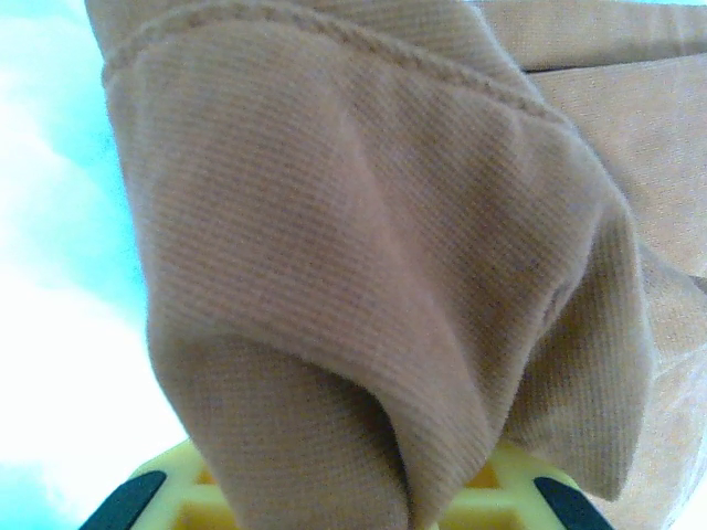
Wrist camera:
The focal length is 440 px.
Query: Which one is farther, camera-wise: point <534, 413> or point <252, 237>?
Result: point <534, 413>
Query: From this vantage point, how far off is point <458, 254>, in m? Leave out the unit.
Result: 0.065
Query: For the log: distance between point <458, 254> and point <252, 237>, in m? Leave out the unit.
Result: 0.031
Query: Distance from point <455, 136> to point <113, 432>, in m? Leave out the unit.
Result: 0.109
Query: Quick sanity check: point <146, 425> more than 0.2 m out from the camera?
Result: no
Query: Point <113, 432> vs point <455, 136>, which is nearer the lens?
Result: point <455, 136>
